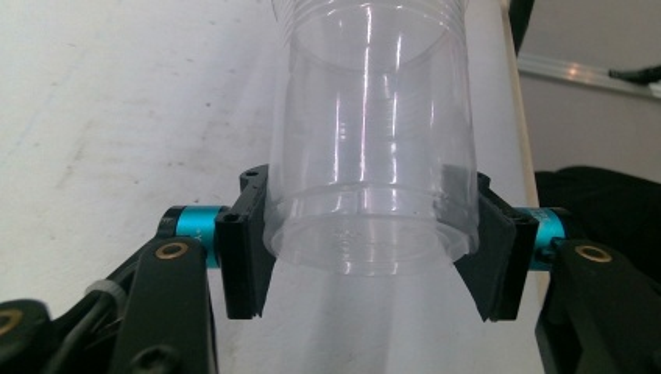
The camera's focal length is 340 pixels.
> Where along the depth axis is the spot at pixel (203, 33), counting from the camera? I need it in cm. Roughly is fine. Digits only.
25
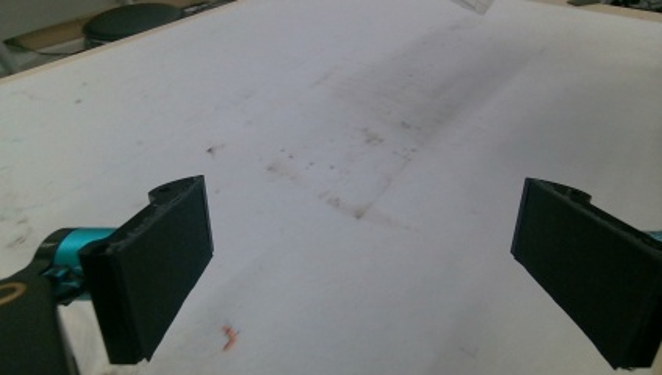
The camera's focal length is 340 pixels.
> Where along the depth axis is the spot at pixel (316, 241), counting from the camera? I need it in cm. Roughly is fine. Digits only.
18
